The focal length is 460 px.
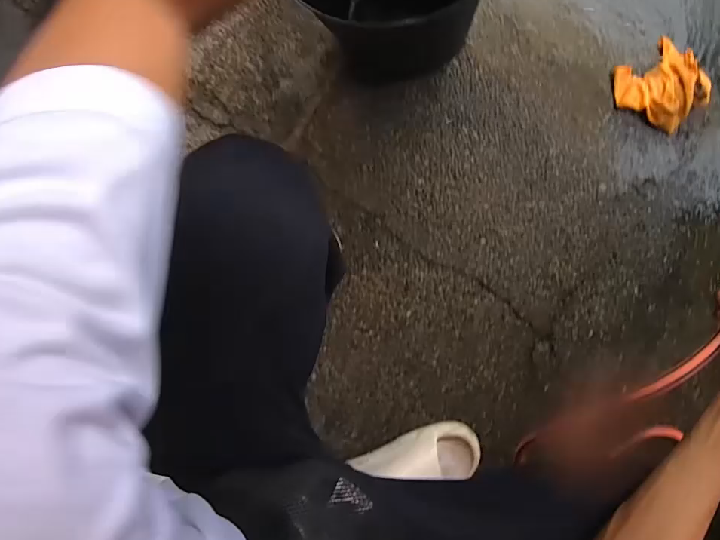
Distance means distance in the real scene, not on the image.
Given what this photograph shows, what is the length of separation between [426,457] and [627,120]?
59.8cm

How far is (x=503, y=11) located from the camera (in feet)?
1.990

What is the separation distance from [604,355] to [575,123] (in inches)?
14.04

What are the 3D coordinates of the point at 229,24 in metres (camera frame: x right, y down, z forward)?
(-0.220, -0.414, 0.682)

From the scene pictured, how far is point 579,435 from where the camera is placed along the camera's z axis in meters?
0.649

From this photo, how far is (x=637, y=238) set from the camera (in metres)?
0.612

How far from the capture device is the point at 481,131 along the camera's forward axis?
63.5cm

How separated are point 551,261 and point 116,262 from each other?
0.622m

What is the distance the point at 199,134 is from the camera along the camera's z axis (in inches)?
28.03

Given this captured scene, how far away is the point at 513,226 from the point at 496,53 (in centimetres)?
26.2

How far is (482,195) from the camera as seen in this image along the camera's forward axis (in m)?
0.646

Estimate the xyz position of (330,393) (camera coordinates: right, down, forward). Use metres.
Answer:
(-0.047, 0.197, 0.719)

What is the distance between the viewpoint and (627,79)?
0.574 metres

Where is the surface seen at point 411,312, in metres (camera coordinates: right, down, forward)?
(0.076, 0.063, 0.682)

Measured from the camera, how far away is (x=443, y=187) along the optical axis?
2.144 feet

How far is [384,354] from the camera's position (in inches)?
27.40
